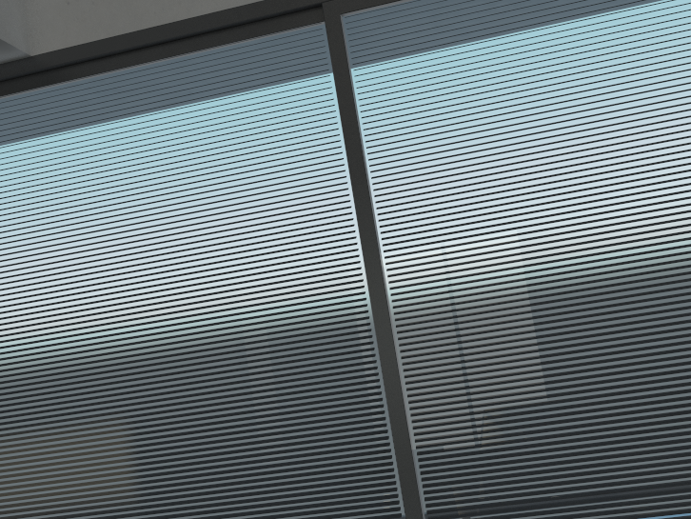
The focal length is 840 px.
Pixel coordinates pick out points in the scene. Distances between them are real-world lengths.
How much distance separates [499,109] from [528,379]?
0.77 meters

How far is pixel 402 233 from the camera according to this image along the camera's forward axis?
2.48m

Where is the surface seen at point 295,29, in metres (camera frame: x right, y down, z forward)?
(-0.15, -0.70, 2.57)

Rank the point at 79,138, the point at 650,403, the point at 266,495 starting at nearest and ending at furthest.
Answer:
the point at 650,403
the point at 266,495
the point at 79,138

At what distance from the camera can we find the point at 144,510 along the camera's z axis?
259cm

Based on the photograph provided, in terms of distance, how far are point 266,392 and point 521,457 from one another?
76 centimetres

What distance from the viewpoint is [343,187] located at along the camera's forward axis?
8.36ft

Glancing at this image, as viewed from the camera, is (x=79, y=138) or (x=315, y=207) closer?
(x=315, y=207)

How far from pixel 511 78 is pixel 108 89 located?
127 cm

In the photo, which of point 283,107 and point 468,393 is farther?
point 283,107

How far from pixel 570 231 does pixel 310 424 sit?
939 mm

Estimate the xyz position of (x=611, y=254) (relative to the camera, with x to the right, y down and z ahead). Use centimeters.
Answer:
(74, -1, 238)

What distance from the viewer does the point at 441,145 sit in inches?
97.6

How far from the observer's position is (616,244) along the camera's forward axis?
7.79 ft

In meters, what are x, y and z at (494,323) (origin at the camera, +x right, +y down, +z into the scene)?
(0.42, 0.18, 2.42)

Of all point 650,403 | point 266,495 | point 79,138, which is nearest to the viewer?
point 650,403

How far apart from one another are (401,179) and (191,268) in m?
0.69

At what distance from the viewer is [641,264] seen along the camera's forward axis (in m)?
2.36

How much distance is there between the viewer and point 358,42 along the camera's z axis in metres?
2.54

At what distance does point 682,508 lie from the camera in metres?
2.31

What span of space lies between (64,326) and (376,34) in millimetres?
1324

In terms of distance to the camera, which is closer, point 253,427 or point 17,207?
point 253,427

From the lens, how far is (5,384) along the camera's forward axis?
8.85 ft
